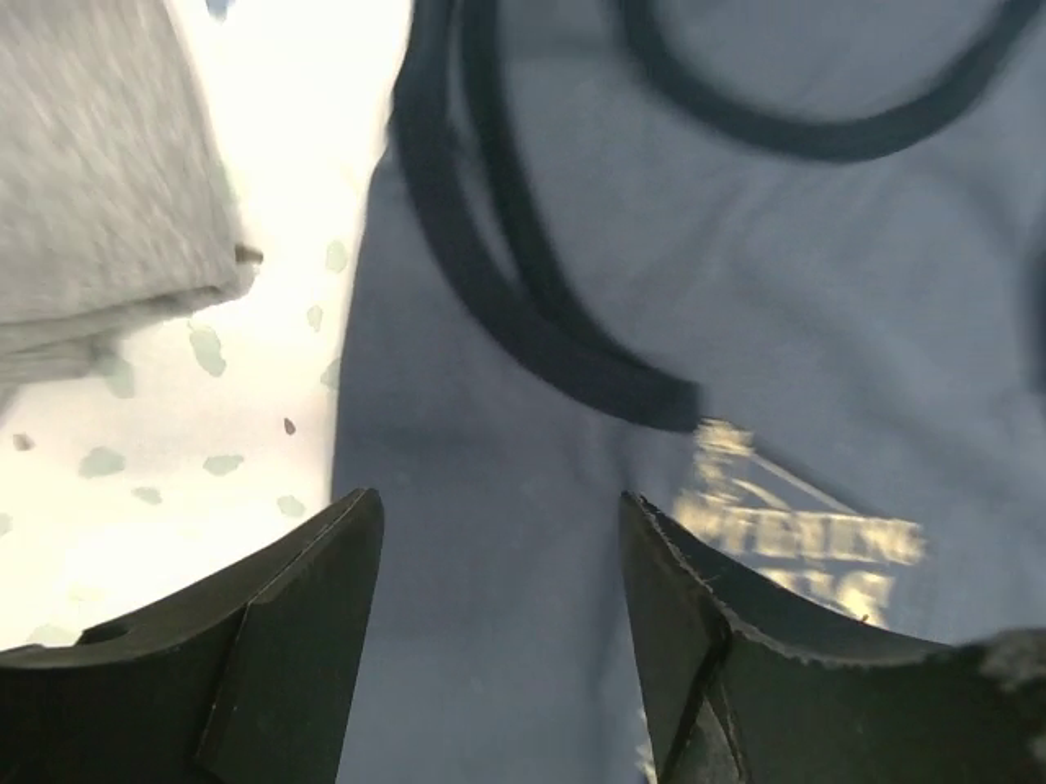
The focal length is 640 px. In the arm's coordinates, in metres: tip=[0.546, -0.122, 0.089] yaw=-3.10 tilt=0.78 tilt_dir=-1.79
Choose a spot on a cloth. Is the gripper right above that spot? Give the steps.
Cloth: pixel (844, 309)
Going straight down, the gripper lands at: (455, 449)
Error right in the picture: about 0.153 m
Error up in the picture: about 0.049 m
Picture right, in the arm's axes = (cos(yaw), sin(yaw)) = (cos(-3.10), sin(-3.10)) = (-0.999, -0.042)
Picture up, in the arm's axes = (-sin(yaw), cos(yaw)) = (0.042, -0.999)
Move = error right * picture right + error up * picture up = 0.153 * (-0.999, -0.042) + 0.049 * (0.042, -0.999) = (-0.151, -0.055) m
Target = tip + move = (0.546, -0.122) + (-0.151, -0.055) = (0.395, -0.177) m
Distance to move = sqrt((-0.151)^2 + (-0.055)^2) = 0.161 m
Lined up (within 0.02 m)? 0.161 >= 0.02, so no
